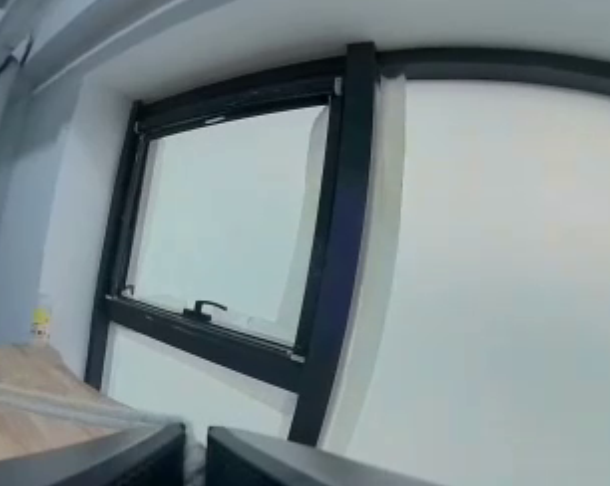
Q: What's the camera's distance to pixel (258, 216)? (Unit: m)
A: 0.928
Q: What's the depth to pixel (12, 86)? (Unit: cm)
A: 98.0
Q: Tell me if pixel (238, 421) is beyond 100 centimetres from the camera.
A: Nope.
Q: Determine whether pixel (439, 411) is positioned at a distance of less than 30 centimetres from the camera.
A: Nope.
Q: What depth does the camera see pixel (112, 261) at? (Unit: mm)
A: 1032
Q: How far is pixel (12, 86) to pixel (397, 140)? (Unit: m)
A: 1.764
